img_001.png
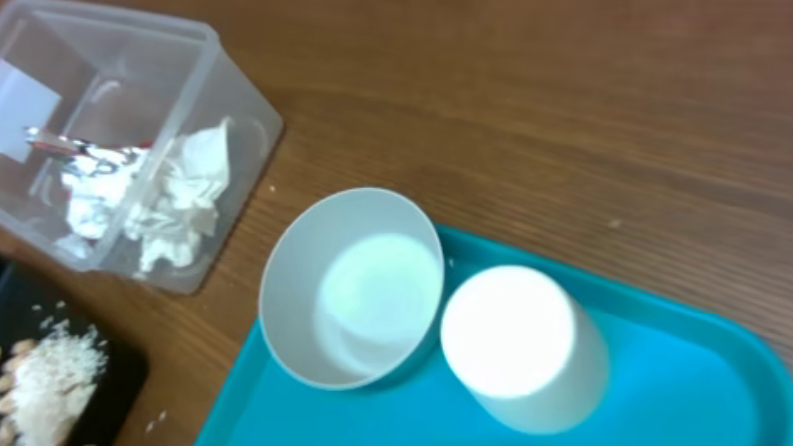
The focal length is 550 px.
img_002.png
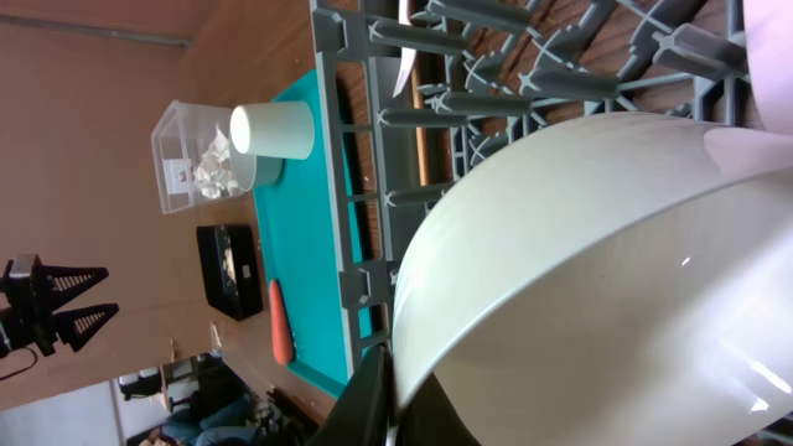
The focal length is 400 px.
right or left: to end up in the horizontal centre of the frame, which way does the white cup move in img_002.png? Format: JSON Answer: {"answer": "right"}
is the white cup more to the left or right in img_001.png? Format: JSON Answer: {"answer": "right"}
